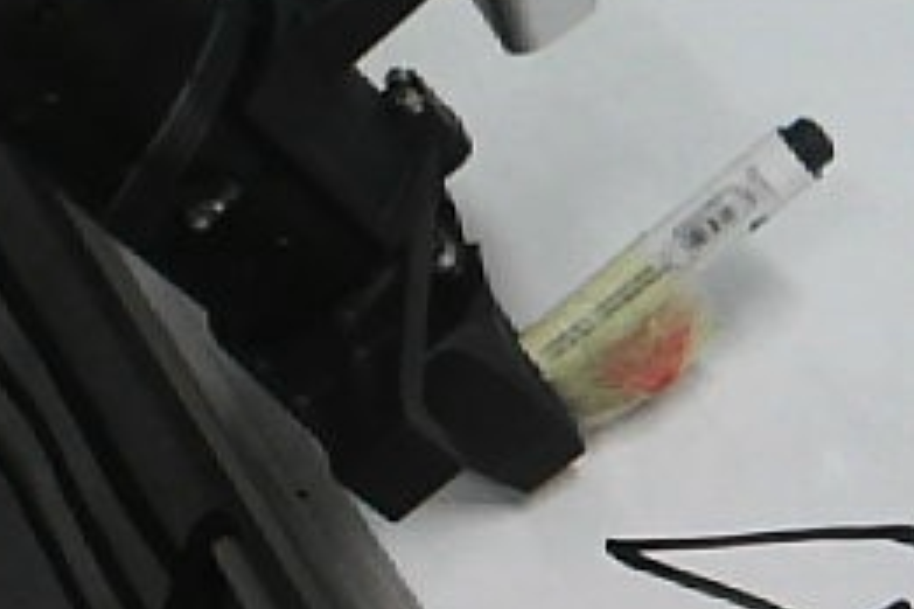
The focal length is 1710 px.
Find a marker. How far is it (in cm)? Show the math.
Pixel: (621, 341)
Endpoints: (559, 390), (824, 167)
Span in the image = √((824 - 559)² + (390 - 167)²) = 346 px
Physical span ≈ 8.5 cm
Distance = focal length · physical span / span in the image = 1710 · 8.5 / 346 = 42.0 cm
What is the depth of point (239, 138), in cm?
33.7
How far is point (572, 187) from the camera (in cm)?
47.8
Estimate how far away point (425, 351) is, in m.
0.348
